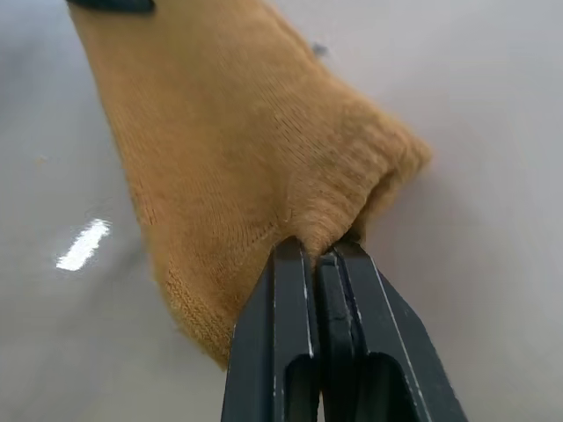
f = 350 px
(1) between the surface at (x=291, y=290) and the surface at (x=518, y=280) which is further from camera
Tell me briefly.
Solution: The farther one is the surface at (x=518, y=280).
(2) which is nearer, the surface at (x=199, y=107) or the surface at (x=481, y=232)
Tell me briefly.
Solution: The surface at (x=481, y=232) is in front.
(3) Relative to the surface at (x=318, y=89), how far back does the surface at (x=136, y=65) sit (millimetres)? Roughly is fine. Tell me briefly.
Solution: My estimate is 33 millimeters.
